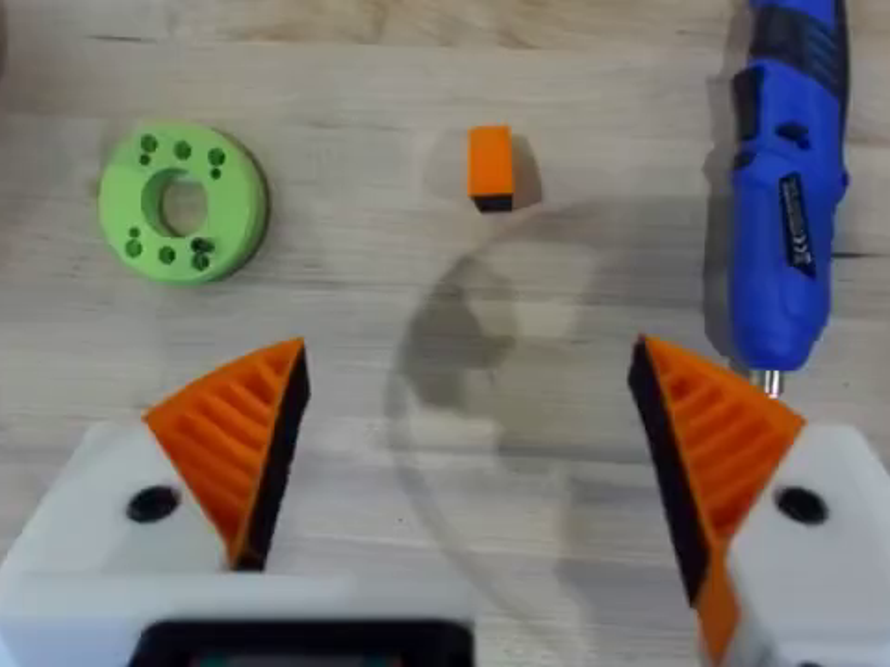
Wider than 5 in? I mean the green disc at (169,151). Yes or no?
no

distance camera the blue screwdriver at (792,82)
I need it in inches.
12.8 in

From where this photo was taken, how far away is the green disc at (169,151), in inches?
14.4 in

